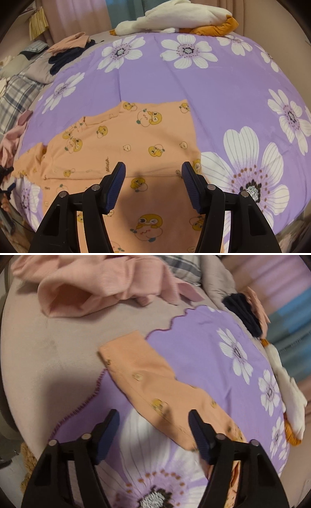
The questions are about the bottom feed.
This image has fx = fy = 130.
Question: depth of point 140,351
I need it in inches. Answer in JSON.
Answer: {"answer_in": 6.3}

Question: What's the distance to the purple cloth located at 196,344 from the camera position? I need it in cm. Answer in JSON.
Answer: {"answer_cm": 25.6}

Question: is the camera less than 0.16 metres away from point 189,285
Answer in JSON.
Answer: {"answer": false}

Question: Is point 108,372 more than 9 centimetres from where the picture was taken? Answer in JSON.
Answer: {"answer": true}

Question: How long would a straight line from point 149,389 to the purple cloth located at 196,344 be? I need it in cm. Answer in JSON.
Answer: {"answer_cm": 17.1}

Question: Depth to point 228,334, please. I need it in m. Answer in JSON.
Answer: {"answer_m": 0.417}

